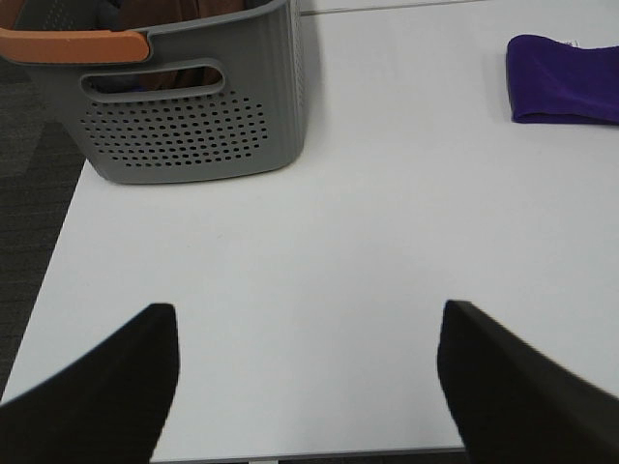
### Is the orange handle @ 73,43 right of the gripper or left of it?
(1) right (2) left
2

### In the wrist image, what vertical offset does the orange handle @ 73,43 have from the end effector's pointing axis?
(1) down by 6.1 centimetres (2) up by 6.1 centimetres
2

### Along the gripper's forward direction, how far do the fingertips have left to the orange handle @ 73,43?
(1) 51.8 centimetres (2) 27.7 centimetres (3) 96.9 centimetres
2

